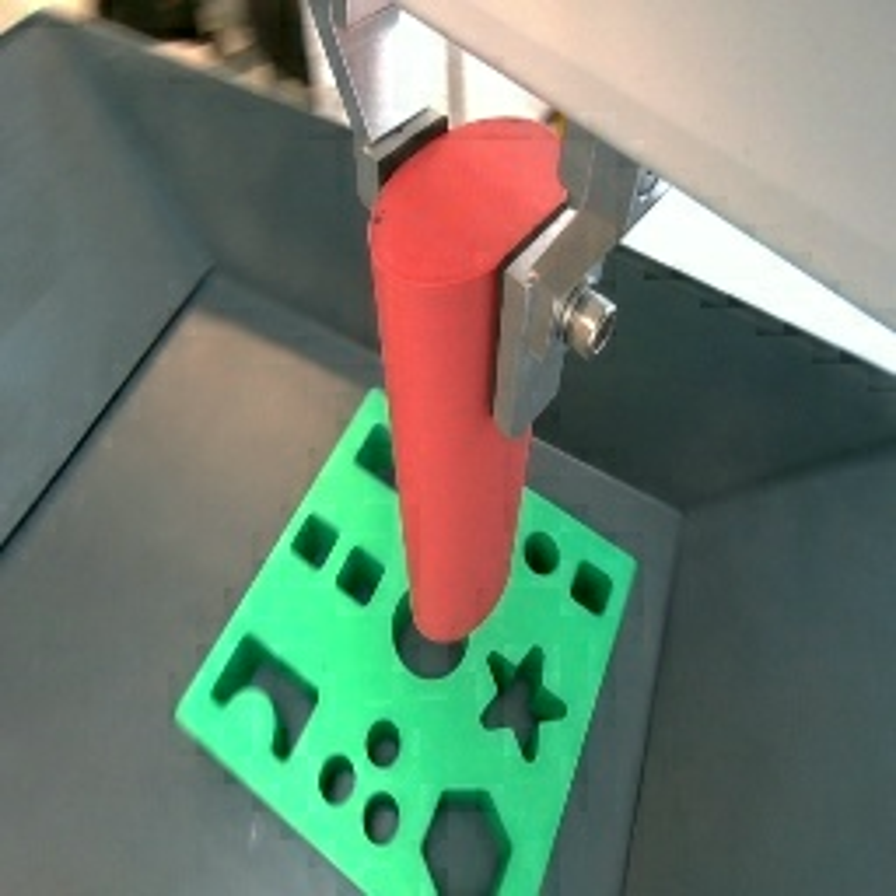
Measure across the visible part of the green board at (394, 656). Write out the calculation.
True size ≈ 22.7 cm
Opposite edges: (261, 573), (572, 768)
Size in the image = √((572 − 261)² + (768 − 573)²) = 367 px
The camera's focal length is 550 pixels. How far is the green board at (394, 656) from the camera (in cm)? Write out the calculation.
Depth = focal length × true size / size in the image = 550 × 22.7 / 367 = 34.0 cm
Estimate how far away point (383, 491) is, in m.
0.411
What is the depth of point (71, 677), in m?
0.392
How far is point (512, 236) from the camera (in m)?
0.115
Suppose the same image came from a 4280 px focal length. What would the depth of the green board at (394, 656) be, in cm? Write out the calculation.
Depth = focal length × true size / size in the image = 4280 × 22.7 / 367 = 264.7 cm
